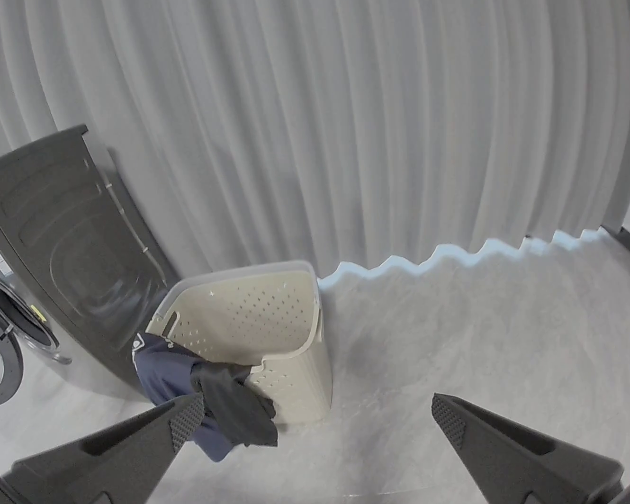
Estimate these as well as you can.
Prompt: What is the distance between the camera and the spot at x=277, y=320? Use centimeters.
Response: 66.4 centimeters

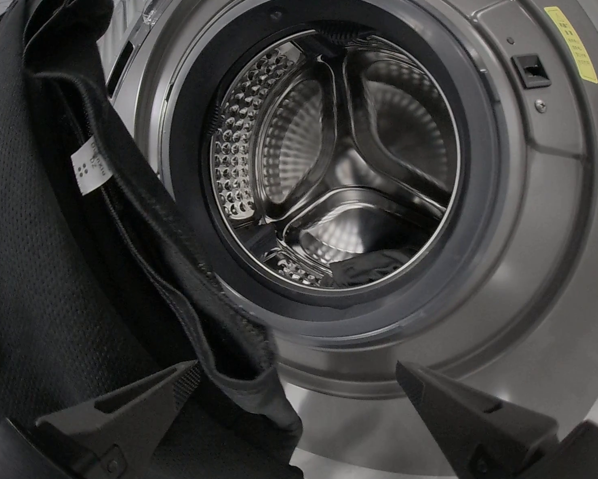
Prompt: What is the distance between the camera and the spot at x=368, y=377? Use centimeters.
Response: 17.0 centimeters

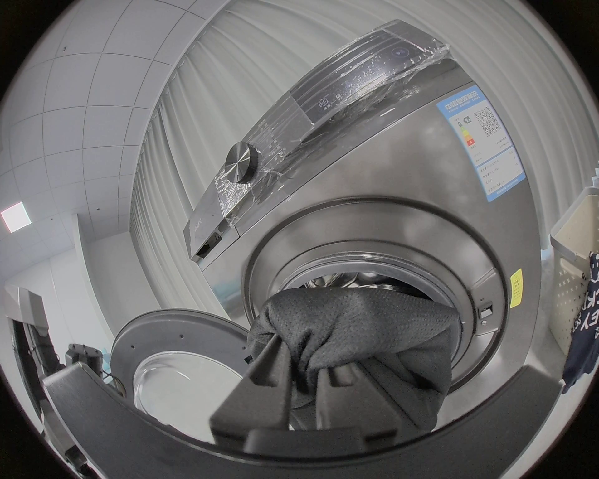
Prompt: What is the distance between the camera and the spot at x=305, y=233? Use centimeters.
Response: 21.4 centimeters

